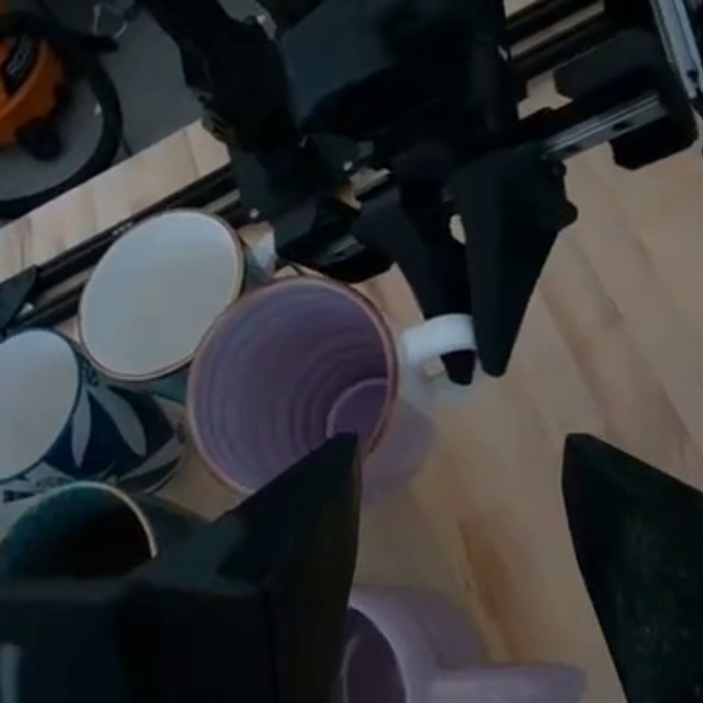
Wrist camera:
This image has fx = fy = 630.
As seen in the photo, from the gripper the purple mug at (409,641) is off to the left.
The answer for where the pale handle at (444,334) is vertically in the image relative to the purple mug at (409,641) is up.
